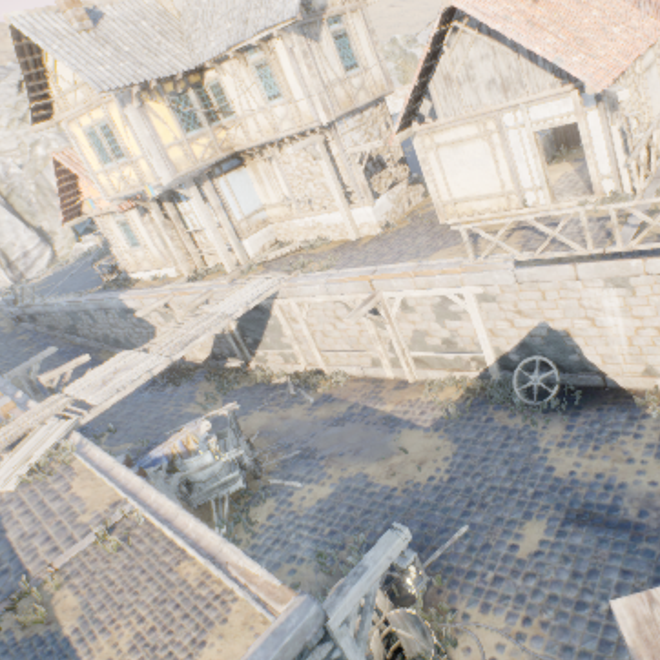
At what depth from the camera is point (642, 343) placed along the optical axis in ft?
39.2

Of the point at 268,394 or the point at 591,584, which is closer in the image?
the point at 591,584

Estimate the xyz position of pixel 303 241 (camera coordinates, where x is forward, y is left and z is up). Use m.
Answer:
(21.71, 0.88, 3.35)

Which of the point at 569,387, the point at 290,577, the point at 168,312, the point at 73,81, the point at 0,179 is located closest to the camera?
the point at 290,577

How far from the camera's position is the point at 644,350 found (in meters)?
12.0

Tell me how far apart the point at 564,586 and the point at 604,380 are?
5.23m

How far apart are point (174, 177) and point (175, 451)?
10153mm

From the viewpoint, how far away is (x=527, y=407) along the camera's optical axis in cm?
1374

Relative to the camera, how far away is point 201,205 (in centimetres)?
2082

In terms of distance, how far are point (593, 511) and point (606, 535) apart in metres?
0.58

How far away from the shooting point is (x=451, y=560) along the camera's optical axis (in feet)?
36.0

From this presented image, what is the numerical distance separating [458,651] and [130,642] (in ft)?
15.9

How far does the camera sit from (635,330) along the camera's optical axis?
39.0 ft

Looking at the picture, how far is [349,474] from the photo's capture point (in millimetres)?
14490

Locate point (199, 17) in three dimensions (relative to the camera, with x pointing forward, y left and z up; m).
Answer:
(19.74, 4.34, 10.67)

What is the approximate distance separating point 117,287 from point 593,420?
74.3 ft

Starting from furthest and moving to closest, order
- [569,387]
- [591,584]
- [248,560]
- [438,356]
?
[438,356] > [569,387] > [591,584] > [248,560]

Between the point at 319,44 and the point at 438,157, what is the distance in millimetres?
5290

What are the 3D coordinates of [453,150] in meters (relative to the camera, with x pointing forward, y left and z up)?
(16.16, -3.58, 5.22)

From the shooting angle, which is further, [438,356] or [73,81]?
[73,81]

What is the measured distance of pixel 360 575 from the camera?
7.62m

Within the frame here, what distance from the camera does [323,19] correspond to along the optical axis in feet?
58.1

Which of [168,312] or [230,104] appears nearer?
[230,104]
